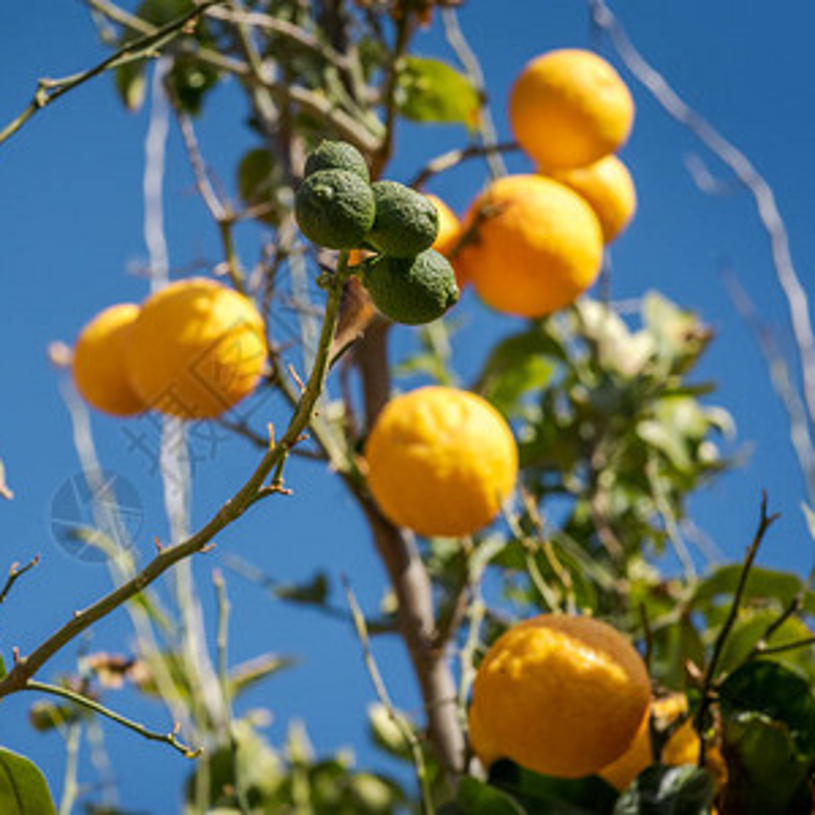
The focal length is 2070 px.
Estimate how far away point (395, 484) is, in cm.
98.0
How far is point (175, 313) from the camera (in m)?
0.975
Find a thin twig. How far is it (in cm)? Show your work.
Location: (729, 626)
Edges: (699, 762), (767, 498)
Size in the image = √((767 - 699)² + (762 - 498)²) = 273 px
True size ≈ 11.5 cm
Depth = focal length · true size / size in the image = 2070 · 11.5 / 273 = 87.2 cm
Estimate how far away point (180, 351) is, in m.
0.970
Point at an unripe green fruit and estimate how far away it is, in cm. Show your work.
Location: (411, 286)
Edges: (362, 283), (457, 292)
Size in the image = √((457 - 362)² + (292 - 283)²) = 95 px
True size ≈ 3.0 cm
Depth = focal length · true size / size in the image = 2070 · 3.0 / 95 = 65.4 cm
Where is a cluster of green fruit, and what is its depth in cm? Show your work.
Location: (376, 229)
Edges: (311, 153), (444, 313)
Size in the image = √((444 - 311)² + (313 - 153)²) = 208 px
True size ≈ 6.5 cm
Depth = focal length · true size / size in the image = 2070 · 6.5 / 208 = 64.7 cm
